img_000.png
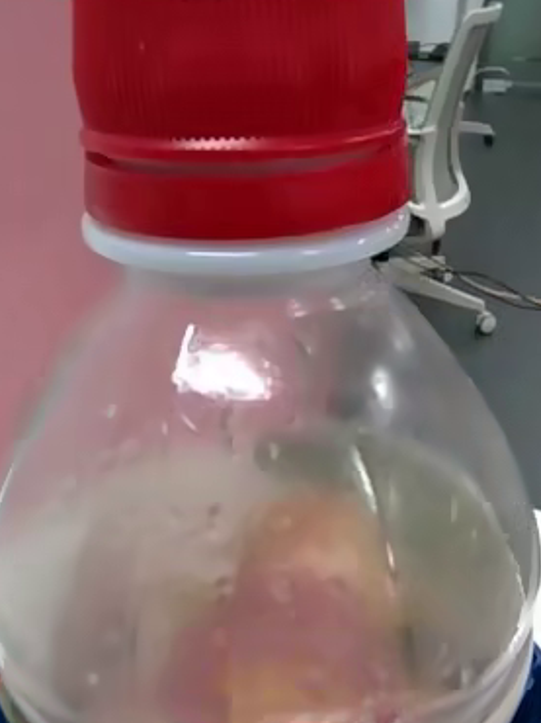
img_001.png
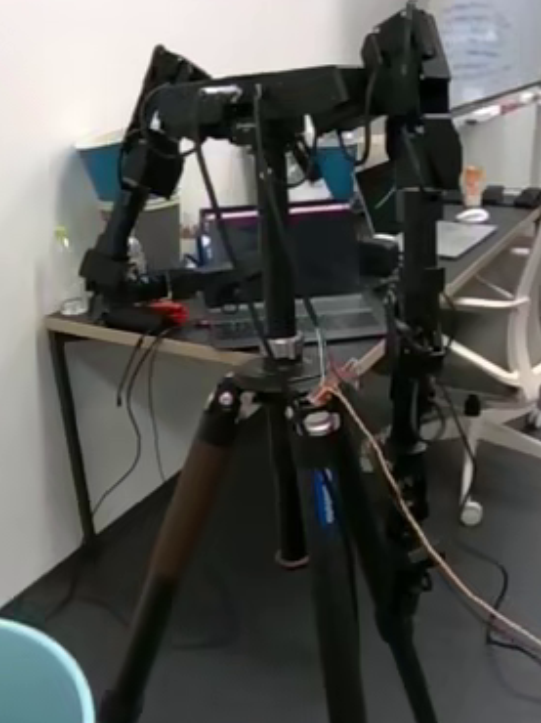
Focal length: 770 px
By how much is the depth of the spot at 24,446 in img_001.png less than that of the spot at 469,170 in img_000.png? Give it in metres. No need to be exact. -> 2.29 m.
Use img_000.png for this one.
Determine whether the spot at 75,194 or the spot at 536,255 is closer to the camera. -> The spot at 75,194.
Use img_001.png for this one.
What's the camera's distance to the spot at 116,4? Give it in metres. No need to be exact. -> 1.83 m.
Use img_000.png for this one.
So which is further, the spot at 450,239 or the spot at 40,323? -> The spot at 450,239.
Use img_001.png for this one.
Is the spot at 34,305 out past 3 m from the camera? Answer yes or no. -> No.
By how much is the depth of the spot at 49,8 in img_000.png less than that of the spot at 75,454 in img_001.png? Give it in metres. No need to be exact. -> 1.80 m.
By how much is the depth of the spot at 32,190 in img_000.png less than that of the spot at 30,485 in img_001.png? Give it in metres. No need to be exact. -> 1.69 m.
